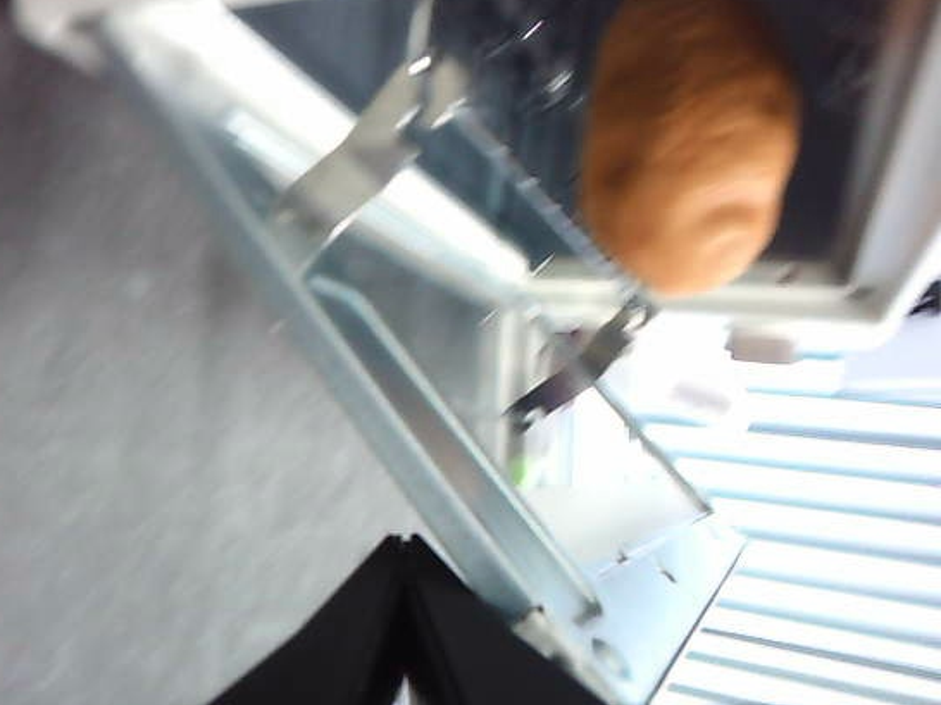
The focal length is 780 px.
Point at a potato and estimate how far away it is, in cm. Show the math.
Pixel: (686, 142)
Opposite edges: (585, 130), (796, 152)
Span in the image = sqrt((796 - 585)**2 + (152 - 130)**2) = 212 px
True span ~ 5.9 cm
Depth = focal length * true span / span in the image = 780 * 5.9 / 212 = 21.7 cm
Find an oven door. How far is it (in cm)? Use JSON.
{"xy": [424, 455], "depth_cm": 12.8}
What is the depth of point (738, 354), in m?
0.380
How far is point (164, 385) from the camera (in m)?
0.244
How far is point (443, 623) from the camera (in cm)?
9.7
